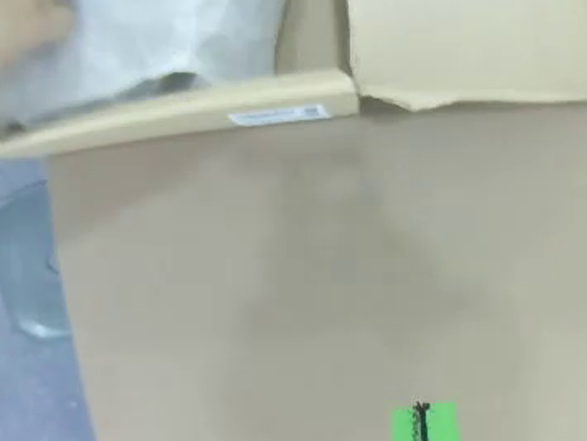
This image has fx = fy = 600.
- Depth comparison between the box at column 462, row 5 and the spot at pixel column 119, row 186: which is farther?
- The farther one is the spot at pixel column 119, row 186.
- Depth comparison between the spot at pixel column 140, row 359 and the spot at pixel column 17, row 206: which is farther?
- The farther one is the spot at pixel column 17, row 206.
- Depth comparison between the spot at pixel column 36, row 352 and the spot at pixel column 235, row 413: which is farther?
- The farther one is the spot at pixel column 36, row 352.
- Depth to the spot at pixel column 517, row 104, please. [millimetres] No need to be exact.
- Around 380 mm.
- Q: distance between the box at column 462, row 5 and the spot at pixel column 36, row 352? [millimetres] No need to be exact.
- I get 1439 mm.
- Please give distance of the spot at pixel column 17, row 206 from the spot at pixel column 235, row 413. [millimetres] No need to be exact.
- About 723 mm.
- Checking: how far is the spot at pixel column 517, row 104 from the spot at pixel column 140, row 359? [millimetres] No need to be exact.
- Best guess: 324 mm.
